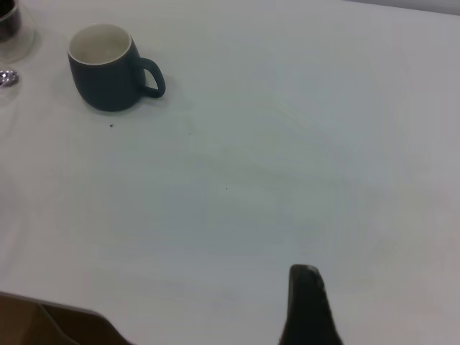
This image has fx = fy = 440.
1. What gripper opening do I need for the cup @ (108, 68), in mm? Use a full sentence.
The estimated width of the cup @ (108, 68) is 91 millimetres.
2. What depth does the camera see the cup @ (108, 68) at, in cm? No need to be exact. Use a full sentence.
The camera is separated from the cup @ (108, 68) by 54 centimetres.
